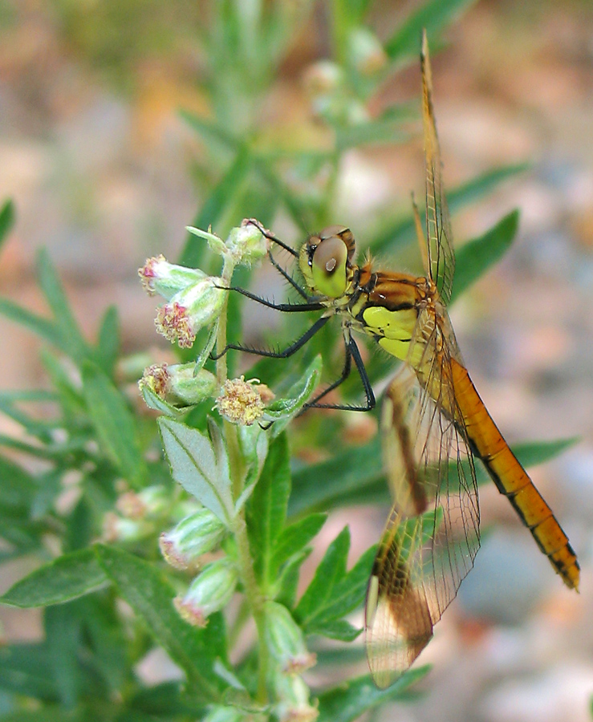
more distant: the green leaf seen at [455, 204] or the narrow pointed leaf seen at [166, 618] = the green leaf
